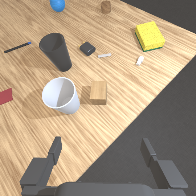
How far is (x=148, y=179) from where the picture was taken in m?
0.89

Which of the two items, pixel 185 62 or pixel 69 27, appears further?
pixel 69 27

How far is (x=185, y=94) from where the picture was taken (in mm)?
1103

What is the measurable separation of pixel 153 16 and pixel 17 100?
59.7cm

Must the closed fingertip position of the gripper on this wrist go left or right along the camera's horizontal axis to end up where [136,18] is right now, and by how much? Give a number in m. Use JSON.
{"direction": "right", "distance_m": 0.151}

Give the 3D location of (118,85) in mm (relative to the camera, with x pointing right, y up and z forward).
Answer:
(65, 38, 392)

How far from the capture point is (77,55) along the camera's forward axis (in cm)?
46.2

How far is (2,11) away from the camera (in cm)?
64.8

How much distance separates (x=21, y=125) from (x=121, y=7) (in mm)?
602

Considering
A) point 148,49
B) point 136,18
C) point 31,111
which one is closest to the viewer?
point 31,111

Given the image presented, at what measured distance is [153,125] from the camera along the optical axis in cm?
103.0

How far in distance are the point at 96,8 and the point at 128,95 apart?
1.462ft

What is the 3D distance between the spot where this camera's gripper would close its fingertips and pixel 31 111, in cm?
32.5

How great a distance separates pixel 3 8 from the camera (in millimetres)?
662

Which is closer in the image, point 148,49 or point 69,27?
point 148,49

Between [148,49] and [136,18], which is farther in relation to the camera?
[136,18]

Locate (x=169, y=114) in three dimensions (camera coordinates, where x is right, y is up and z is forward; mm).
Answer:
(591, -134, 1052)

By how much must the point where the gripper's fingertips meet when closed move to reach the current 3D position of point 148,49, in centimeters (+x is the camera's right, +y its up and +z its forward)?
(16.6, 21.6, 27.7)

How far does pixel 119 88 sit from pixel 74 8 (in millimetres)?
467

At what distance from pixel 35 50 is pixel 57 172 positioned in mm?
445

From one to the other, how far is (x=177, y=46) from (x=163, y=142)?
78.6 centimetres

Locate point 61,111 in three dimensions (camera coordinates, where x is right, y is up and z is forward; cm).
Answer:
(-9.1, -3.2, 31.5)

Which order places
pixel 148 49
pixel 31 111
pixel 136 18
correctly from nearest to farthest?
pixel 31 111, pixel 148 49, pixel 136 18

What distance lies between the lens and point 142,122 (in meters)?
1.05

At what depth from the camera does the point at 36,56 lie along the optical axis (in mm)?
487

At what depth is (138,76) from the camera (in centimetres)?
39.8
